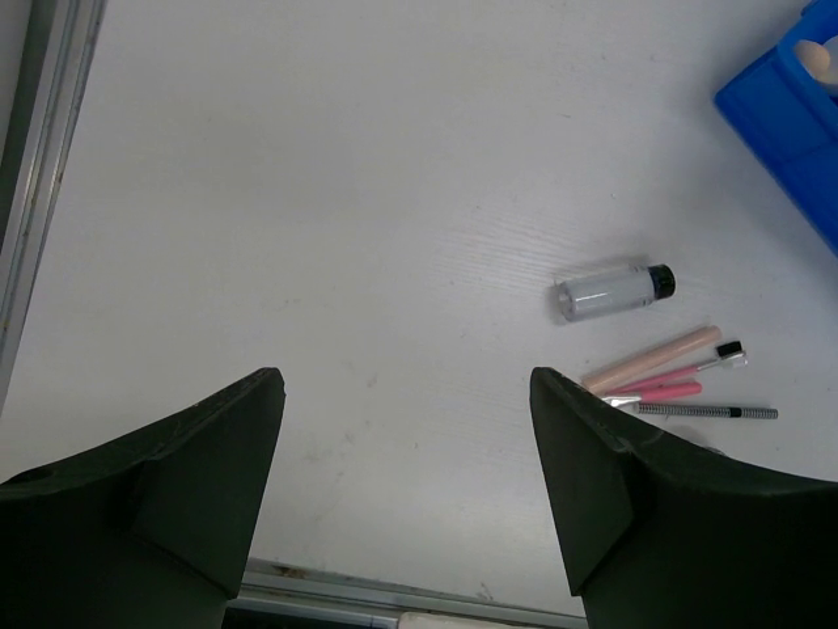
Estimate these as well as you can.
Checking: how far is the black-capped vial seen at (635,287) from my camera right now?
About 0.417 m.
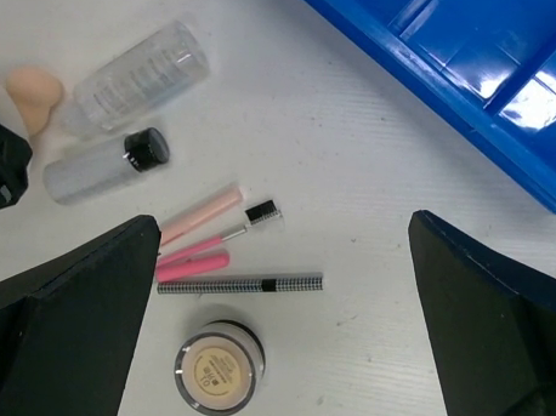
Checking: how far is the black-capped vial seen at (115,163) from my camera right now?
About 0.347 m.
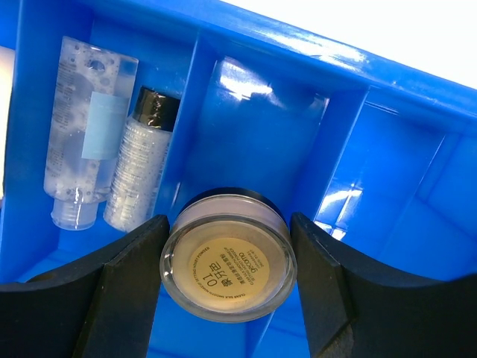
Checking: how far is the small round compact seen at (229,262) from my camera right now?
About 0.119 m.
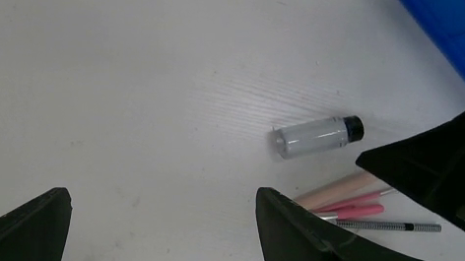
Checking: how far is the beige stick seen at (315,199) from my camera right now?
About 0.439 m.
